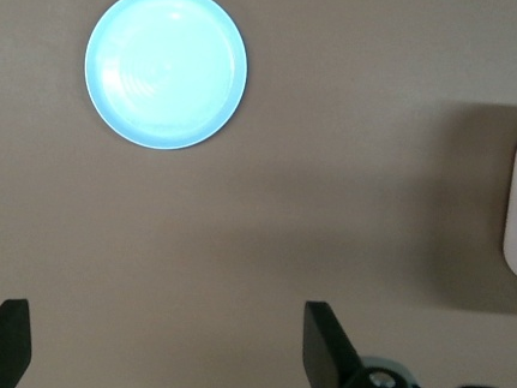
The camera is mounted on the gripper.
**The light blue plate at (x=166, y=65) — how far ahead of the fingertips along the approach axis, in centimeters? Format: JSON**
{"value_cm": 38.8}

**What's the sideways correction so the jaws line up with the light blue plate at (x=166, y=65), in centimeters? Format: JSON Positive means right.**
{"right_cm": -2.5}

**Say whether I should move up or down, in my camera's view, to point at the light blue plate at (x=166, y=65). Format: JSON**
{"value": "up"}

